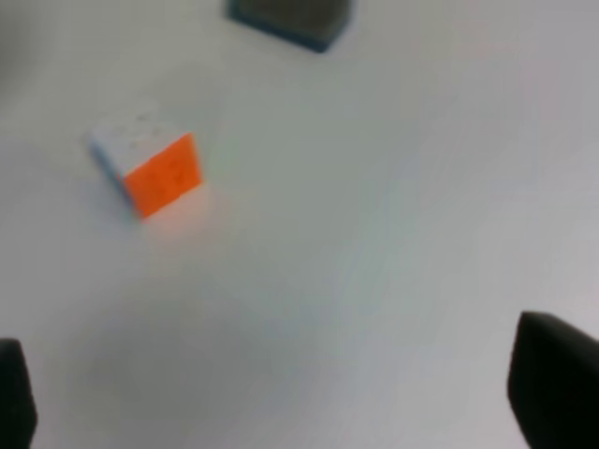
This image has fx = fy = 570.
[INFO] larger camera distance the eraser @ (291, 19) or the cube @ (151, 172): eraser
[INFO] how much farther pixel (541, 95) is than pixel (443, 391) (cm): 9.3
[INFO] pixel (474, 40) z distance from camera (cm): 43.0
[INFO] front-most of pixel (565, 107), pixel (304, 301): pixel (304, 301)
